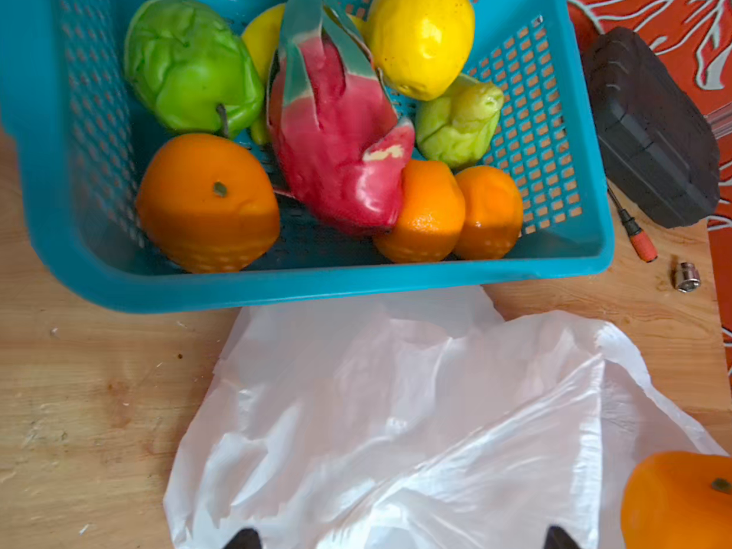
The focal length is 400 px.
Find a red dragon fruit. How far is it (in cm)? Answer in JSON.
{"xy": [340, 135], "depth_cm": 23.4}
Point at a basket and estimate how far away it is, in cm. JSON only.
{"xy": [85, 132], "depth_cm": 16.7}
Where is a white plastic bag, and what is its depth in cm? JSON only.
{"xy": [403, 430], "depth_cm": 17.7}
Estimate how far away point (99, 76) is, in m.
0.195
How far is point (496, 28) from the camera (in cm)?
37.5
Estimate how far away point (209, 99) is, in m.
0.222
